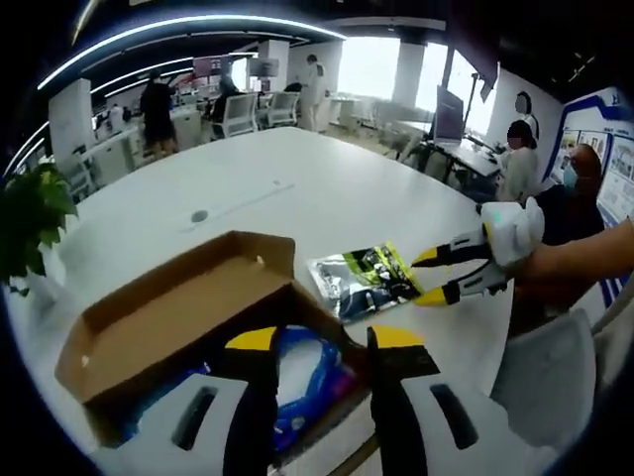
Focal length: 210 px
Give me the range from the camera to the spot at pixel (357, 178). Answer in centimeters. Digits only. 57.9
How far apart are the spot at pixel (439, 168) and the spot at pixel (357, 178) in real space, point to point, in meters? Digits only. 1.829
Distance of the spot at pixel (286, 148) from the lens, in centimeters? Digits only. 73.8
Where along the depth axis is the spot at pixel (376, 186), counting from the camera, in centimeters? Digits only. 54.9
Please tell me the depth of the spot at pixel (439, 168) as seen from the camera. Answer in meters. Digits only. 1.907
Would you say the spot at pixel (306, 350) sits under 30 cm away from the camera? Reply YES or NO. YES
